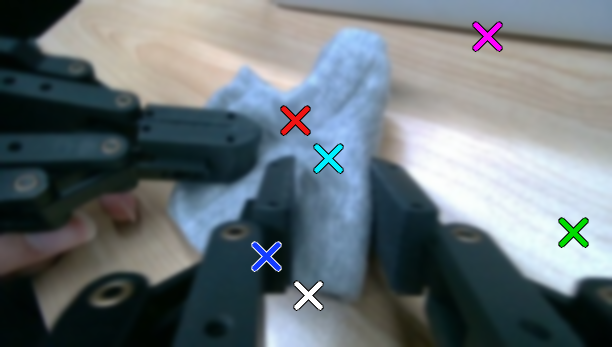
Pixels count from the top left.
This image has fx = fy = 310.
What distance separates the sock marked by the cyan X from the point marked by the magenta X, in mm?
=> 94 mm
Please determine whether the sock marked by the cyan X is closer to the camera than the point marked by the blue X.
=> No
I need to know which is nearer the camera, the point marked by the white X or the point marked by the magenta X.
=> The point marked by the white X
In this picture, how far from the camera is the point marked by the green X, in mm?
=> 87 mm
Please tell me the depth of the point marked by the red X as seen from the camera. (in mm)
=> 107 mm
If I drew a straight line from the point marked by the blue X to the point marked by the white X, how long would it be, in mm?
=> 40 mm
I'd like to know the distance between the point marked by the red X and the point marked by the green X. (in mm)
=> 88 mm
